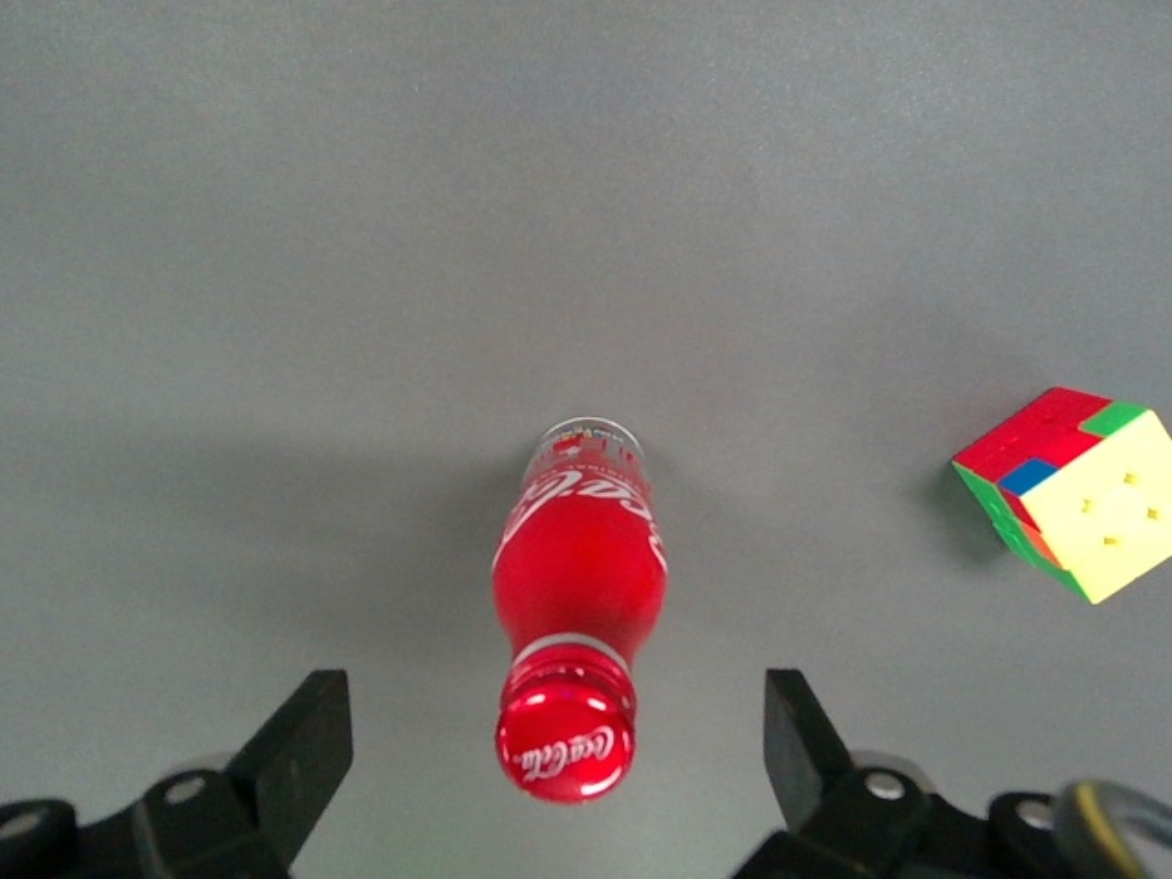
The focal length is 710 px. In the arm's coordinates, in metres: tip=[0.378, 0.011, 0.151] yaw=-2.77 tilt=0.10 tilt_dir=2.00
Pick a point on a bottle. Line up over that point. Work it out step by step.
Bottle: pixel (577, 632)
Where the gripper would land: (550, 682)
Error right in the image ≈ 0.006 m
Error up in the image ≈ 0.004 m
Image right, in the arm's axes = (cos(yaw), sin(yaw)) = (cos(-2.77), sin(-2.77)) = (-0.932, -0.363)
Image up, in the arm's axes = (-sin(yaw), cos(yaw)) = (0.363, -0.932)
Move = error right · image right + error up · image up = 0.006 · (-0.932, -0.363) + 0.004 · (0.363, -0.932) = (-0.004, -0.006) m
New position = tip + move = (0.378, 0.011) + (-0.004, -0.006) = (0.374, 0.005) m
Distance to move = √((-0.004)² + (-0.006)²) = 0.007 m
Lined up to begin with (within 0.02 m)? 0.007 < 0.02, so yes
